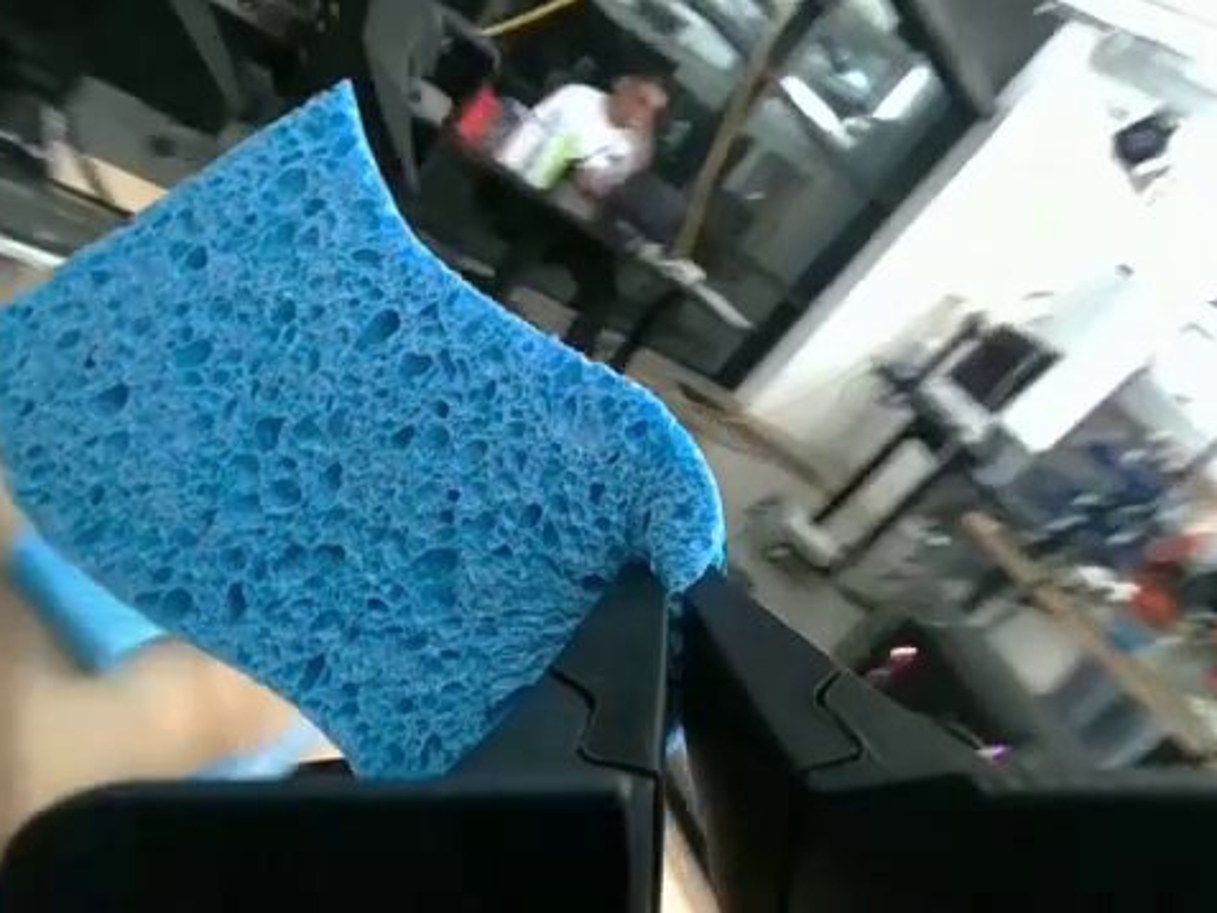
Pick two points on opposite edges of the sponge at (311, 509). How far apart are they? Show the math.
True size ≈ 6.5 cm
Edge pixels: (181, 638), (512, 313)
Apparent size = √((512 - 181)² + (638 - 313)²) = 464 px
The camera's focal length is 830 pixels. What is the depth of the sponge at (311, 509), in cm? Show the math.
Distance = focal length × true size / apparent size = 830 × 6.5 / 464 = 11.6 cm
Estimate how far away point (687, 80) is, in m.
3.935
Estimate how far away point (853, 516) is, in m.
3.914
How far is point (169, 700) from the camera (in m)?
0.325
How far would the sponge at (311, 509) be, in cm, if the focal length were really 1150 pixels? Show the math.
Distance = focal length × true size / apparent size = 1150 × 6.5 / 464 = 16.1 cm
